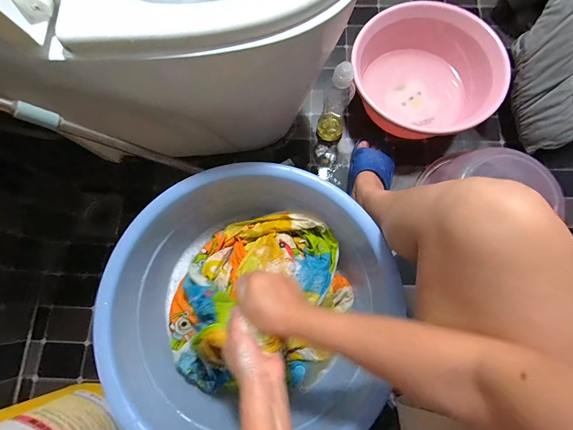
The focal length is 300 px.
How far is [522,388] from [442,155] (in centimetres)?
67.6

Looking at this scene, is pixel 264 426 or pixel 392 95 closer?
pixel 264 426

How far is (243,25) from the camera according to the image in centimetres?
44.5

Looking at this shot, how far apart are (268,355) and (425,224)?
0.257m

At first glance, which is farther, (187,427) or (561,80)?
(561,80)

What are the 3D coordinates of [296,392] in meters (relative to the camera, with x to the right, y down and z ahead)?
(0.021, 0.348, 0.586)

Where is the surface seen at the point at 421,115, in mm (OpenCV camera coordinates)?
(369, -270, 813)

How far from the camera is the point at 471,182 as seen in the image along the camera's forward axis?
331 mm

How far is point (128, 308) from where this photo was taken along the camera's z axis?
52.6cm

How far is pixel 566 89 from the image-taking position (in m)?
0.677

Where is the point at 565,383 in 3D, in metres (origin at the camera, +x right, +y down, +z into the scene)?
(0.198, 0.120, 0.212)

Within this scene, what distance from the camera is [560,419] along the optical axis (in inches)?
7.78

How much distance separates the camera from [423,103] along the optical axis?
2.682 feet

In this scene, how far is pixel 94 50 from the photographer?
394mm

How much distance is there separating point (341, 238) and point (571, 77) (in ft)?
2.069

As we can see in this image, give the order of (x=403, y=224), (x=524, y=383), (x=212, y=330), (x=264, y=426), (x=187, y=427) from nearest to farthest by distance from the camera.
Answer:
1. (x=524, y=383)
2. (x=264, y=426)
3. (x=403, y=224)
4. (x=212, y=330)
5. (x=187, y=427)

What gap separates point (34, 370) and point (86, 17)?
70.4 cm

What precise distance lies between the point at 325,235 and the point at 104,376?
43.8 cm

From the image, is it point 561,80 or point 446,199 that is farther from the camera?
point 561,80

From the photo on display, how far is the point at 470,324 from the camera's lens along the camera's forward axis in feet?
0.971

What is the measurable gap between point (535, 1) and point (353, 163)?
623mm

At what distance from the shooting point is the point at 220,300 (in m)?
0.475

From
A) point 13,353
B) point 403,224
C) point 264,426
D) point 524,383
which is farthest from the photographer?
point 13,353
